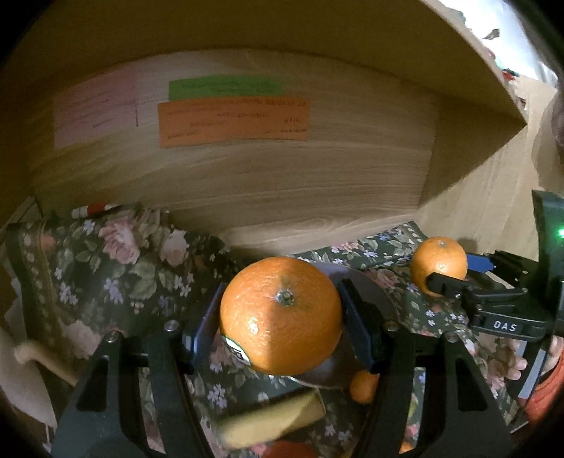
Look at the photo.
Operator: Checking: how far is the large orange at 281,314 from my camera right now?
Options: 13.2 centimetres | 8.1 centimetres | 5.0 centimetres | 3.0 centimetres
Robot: 8.1 centimetres
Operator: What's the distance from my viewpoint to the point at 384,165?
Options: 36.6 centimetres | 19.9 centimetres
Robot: 36.6 centimetres
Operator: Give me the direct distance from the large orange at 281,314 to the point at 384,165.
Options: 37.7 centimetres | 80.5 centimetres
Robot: 37.7 centimetres
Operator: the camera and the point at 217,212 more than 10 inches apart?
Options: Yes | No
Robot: Yes
